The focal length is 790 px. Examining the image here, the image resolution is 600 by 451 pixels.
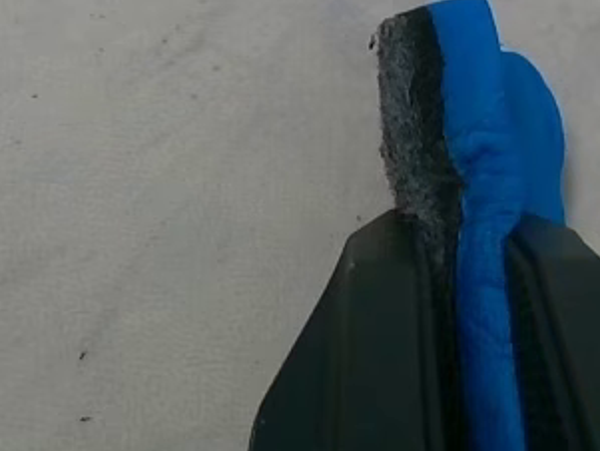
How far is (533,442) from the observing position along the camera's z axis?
7.0 cm

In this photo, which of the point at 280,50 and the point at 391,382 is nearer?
the point at 391,382

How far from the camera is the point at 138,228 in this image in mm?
111

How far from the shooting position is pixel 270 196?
117 millimetres

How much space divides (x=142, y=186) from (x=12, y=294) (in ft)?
0.072

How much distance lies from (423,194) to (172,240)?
3.8 centimetres

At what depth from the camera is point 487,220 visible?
3.39 inches

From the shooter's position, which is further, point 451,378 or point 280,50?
point 280,50

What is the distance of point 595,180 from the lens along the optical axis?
130 mm

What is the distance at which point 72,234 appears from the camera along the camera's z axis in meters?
0.109

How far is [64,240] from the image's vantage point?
0.108 meters

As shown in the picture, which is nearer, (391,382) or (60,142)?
(391,382)

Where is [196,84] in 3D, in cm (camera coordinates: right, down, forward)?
(-1.6, -2.2, 12.2)

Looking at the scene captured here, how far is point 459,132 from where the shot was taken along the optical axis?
93mm

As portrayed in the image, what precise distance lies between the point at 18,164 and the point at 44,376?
0.030m

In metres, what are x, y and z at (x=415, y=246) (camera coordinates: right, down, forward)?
(0.012, 0.002, 0.084)

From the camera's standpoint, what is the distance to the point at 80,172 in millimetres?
112

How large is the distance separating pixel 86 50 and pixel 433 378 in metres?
0.080

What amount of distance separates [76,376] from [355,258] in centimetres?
4.1

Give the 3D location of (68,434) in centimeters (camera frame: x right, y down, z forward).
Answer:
(-2.7, 2.5, 9.9)

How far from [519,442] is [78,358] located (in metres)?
0.056
